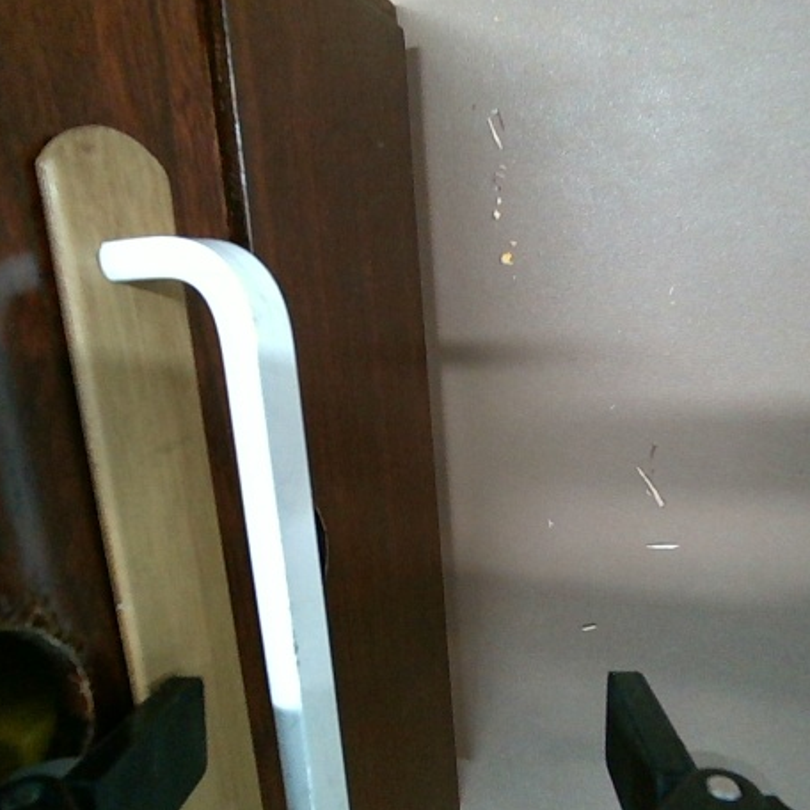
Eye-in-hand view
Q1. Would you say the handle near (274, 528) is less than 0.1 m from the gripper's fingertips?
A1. yes

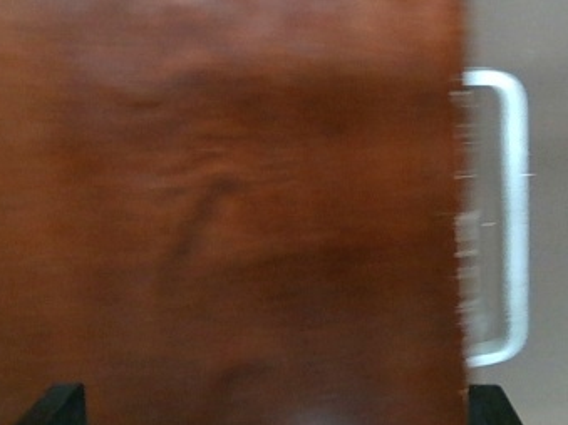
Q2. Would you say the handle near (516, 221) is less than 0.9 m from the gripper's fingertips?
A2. yes

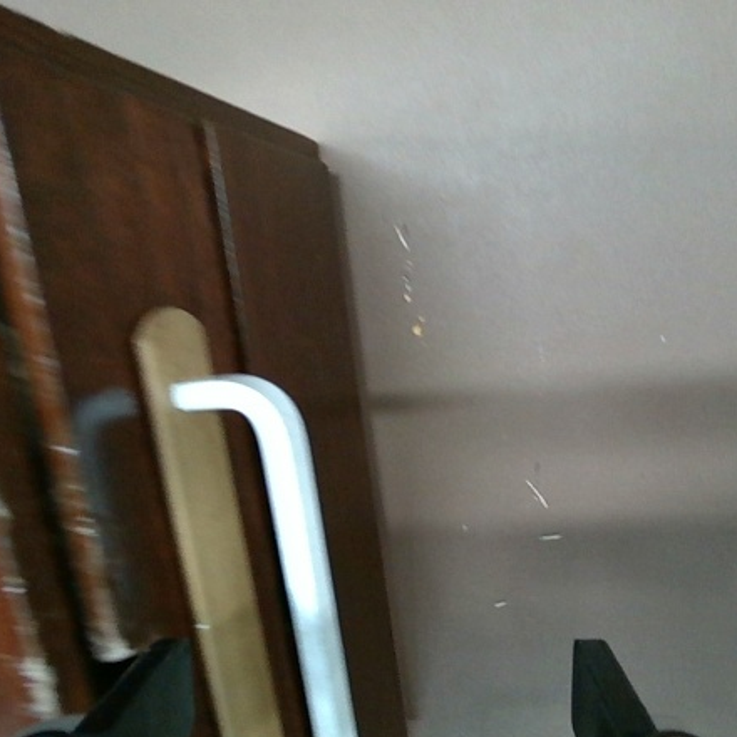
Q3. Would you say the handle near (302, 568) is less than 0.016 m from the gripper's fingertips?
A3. no

